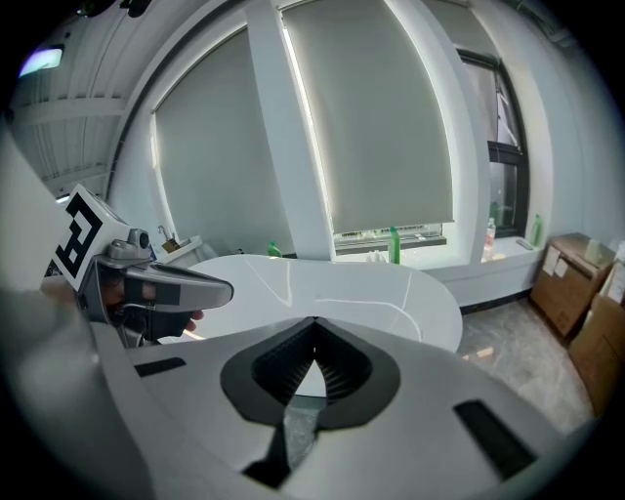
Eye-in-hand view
The estimated depth of the spot at pixel (245, 189) from the camera is 941 mm.
The distance from the camera to the spot at pixel (185, 209) comes out to 1162 mm.
The estimated depth of the tub seen at (343, 293) from the camera is 770 mm.
